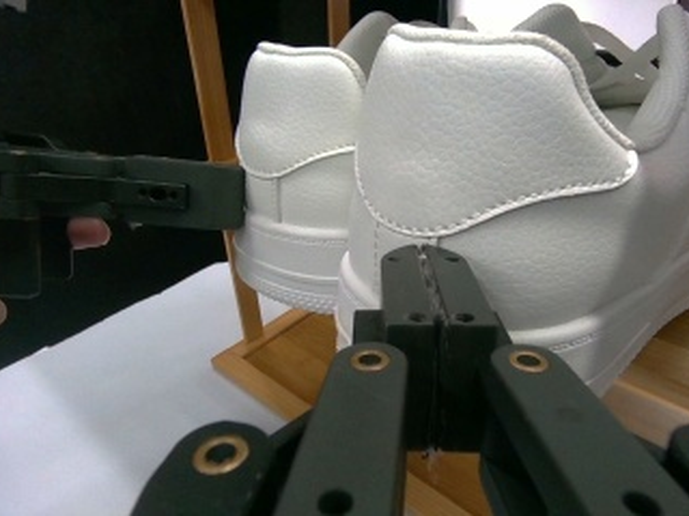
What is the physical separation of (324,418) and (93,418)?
1.385ft

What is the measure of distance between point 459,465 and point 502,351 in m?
0.30

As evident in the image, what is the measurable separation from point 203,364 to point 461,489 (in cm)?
25.9

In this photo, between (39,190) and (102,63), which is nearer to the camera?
(39,190)

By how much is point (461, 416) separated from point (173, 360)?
42.7cm

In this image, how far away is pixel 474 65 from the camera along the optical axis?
3.61 inches

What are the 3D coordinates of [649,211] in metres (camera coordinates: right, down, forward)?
(0.083, -0.013, 0.120)

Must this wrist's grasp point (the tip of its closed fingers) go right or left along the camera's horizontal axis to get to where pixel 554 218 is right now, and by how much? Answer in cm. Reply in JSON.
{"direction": "right", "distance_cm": 3.7}

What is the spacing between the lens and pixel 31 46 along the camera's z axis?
99.3cm

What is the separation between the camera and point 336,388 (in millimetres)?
64

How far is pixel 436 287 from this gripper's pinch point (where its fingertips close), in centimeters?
1.9

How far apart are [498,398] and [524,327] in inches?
2.06

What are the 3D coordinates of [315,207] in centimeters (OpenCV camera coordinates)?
(-1.0, -1.8, 17.2)

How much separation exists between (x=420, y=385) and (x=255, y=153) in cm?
12.1

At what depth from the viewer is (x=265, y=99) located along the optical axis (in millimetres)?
169

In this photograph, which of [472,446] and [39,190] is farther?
[39,190]

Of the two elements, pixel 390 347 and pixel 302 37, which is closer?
pixel 390 347

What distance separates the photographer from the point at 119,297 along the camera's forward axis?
1280 millimetres

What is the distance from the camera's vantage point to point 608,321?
0.13 m

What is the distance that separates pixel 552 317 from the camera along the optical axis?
0.12 metres

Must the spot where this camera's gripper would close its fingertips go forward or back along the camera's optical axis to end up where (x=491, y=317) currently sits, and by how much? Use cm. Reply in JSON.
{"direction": "back", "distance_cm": 3.2}

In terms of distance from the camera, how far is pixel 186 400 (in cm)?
41.4

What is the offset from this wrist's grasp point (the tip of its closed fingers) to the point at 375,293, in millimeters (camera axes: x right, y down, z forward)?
(-8, 2, 29)

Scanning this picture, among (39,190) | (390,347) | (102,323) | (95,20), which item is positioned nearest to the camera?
(390,347)

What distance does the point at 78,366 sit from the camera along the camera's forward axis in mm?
462

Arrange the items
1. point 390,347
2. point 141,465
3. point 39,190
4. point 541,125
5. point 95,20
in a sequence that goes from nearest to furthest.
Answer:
point 390,347 → point 541,125 → point 39,190 → point 141,465 → point 95,20

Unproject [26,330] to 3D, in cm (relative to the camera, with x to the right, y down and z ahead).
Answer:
(-72.8, 16.7, 112.5)
